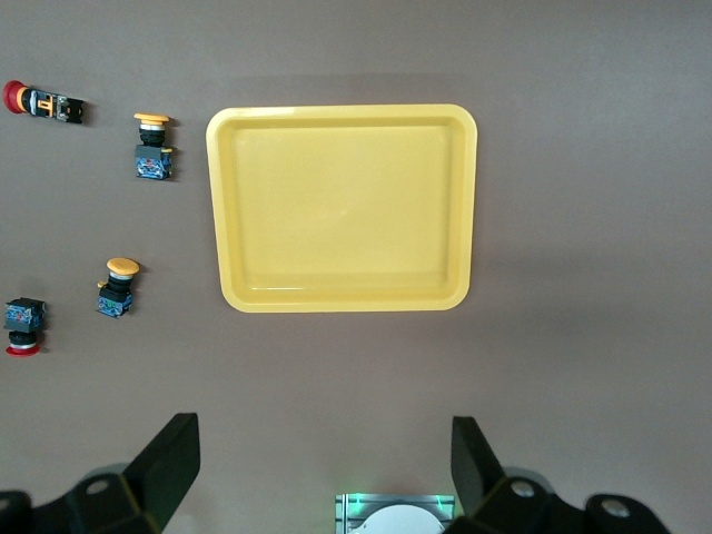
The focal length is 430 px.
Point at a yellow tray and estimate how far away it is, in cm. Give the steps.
Location: (339, 111)
Edge pixels: (213, 208), (473, 208)
Size in the image = 473 - 213 = 260 px
Physical size: about 33.6 cm
Depth = focal length * physical size / size in the image = 430 * 33.6 / 260 = 55.6 cm
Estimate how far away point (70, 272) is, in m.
0.609
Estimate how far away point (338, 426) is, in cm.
67.4
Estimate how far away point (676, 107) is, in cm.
54.1
